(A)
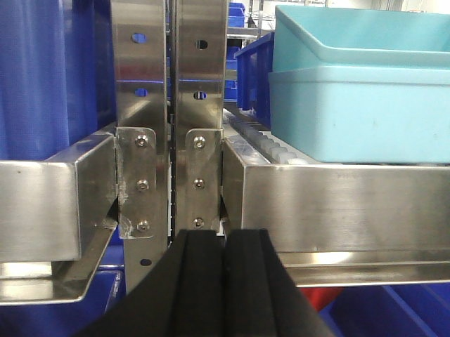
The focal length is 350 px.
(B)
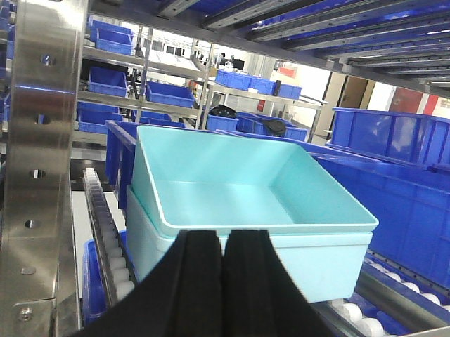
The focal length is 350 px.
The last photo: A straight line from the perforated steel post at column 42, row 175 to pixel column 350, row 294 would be 46.1 cm long.
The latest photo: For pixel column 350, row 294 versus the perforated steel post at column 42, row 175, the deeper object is pixel column 350, row 294.
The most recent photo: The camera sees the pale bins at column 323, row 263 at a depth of 48.9 cm.
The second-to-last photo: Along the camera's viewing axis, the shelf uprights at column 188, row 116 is 33.9 cm out.
